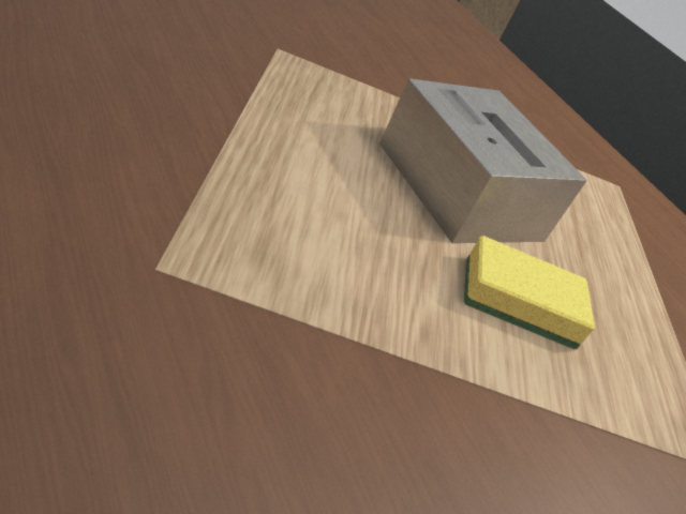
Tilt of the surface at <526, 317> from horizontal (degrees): 87
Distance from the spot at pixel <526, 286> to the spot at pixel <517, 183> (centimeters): 8.8
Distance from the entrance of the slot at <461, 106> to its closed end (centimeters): 0.3
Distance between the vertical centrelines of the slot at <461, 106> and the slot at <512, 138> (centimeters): 5.4
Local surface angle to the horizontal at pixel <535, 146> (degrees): 1
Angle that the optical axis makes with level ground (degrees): 36
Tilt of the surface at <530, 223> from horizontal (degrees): 90
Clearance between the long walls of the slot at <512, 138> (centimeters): 1.8
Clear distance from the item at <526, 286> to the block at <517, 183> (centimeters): 1.8
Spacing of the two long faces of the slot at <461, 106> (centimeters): 2.1
